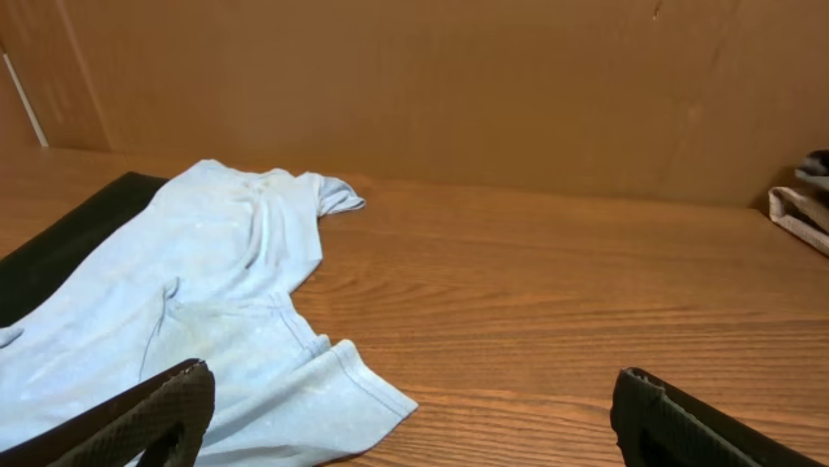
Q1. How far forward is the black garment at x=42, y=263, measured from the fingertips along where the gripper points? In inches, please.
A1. The black garment at x=42, y=263: 9.5 in.

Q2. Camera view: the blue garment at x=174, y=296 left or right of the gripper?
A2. That's left.

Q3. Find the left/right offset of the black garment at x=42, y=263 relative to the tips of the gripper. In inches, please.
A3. Probably 12.8 in left.

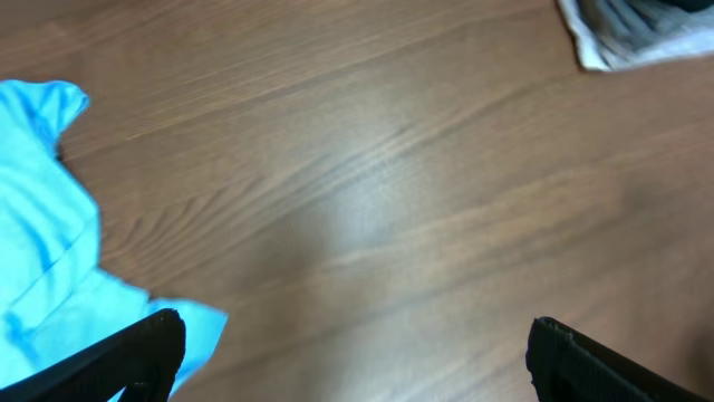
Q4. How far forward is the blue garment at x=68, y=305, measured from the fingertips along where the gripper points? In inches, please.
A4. The blue garment at x=68, y=305: 8.8 in.

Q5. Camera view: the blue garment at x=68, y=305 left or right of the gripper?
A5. That's left.

